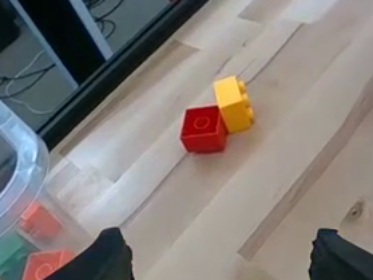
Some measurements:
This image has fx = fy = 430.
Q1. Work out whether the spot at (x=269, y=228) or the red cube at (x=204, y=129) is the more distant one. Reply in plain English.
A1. It's the red cube at (x=204, y=129).

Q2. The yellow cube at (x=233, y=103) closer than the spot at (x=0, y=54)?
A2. yes

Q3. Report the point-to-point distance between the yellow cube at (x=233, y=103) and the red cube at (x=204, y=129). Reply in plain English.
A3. My estimate is 3.1 centimetres.

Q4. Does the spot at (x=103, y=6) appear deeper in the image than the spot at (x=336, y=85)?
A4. yes

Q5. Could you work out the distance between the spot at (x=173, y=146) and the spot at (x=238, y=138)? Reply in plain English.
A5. Roughly 5.8 centimetres.

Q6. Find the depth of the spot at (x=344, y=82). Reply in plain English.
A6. Depth: 35.8 centimetres.

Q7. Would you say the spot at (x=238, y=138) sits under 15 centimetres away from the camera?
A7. no

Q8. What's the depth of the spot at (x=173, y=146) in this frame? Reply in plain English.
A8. 37.8 centimetres.

